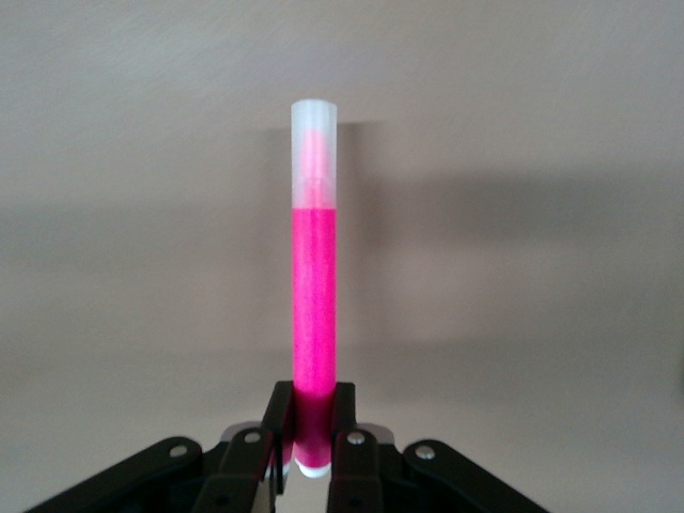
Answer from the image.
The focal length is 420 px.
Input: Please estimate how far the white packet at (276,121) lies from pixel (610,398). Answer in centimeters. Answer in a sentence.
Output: I don't see the white packet anywhere in the frame.
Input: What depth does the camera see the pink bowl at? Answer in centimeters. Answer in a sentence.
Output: I can't see the pink bowl here.
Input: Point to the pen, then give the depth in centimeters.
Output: (314,290), 13.8 centimetres
